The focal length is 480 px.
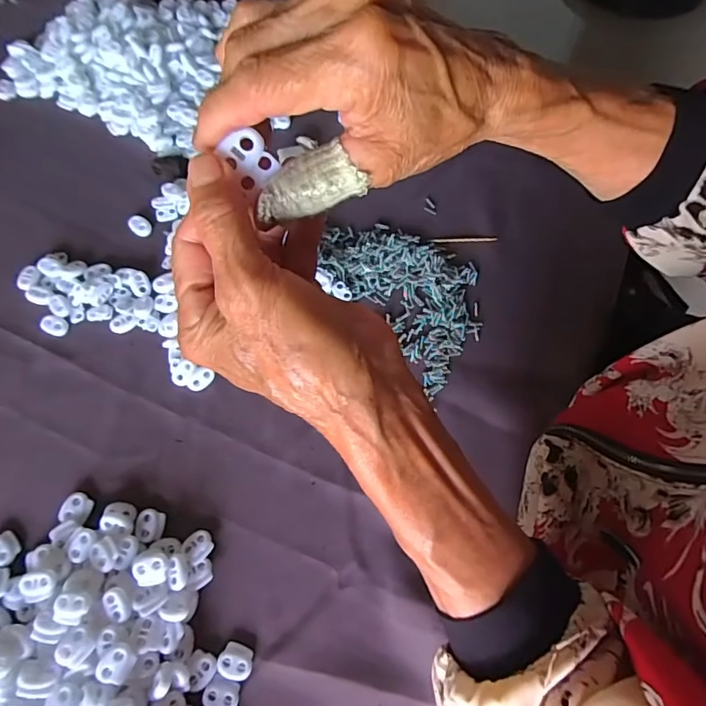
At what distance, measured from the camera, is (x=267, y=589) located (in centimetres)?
33.1

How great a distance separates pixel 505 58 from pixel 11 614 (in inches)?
16.49

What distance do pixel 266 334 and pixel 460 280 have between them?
285mm

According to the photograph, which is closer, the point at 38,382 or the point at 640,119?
the point at 640,119

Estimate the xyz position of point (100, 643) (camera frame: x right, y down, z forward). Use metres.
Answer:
(-0.155, 0.178, 0.297)

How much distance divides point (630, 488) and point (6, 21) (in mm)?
738

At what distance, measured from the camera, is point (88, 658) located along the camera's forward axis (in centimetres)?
29.1

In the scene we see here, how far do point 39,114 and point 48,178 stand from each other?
80 mm

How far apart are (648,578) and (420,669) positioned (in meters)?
0.154

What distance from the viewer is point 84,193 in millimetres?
453

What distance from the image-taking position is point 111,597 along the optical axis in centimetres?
30.8

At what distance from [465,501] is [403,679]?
17.7cm

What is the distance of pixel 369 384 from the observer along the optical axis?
181 mm

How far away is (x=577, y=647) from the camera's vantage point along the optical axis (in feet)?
0.681

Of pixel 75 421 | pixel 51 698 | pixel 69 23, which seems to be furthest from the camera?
pixel 69 23

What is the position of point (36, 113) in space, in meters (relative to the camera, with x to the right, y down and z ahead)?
(-0.315, -0.239, 0.482)

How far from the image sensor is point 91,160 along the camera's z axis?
0.465m

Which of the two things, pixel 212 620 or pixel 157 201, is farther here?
pixel 157 201

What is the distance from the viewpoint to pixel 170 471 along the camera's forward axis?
35.7cm

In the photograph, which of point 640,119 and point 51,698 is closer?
point 640,119

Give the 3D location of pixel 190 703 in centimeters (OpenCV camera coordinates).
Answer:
(-10.0, 21.7, 30.0)

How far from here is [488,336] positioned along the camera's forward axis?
0.412 metres

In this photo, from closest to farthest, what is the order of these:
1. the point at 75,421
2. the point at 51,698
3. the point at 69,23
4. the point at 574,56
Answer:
the point at 51,698 < the point at 75,421 < the point at 69,23 < the point at 574,56
